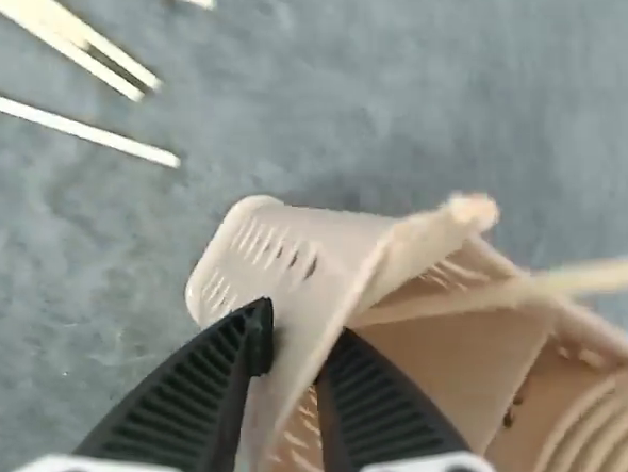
What distance separates the spot at pixel (207, 448) from the camera, in mm? -> 83
What is the distance between the camera and the spot at pixel (561, 270), in mm? -> 340
Measure the spot at pixel (61, 438) to the spot at pixel (203, 269), straight line. (in mm) -> 117
